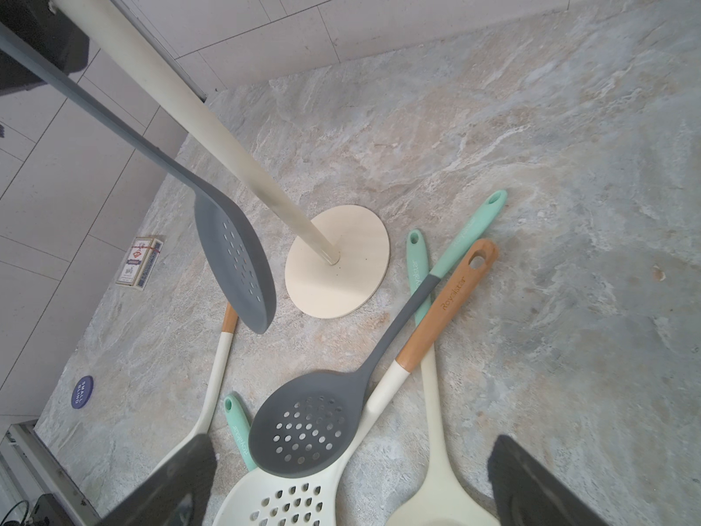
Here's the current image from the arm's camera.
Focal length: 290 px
Prompt: How far should you strafe to line up with the wooden handle @ 466,276? (in cm) Number only. Use signs: + is left.
Response: -9.8

Prompt: What's the along-axis gap between the gripper tips and the wooden handle @ 466,276? (in cm) Number only.
Response: 16.5

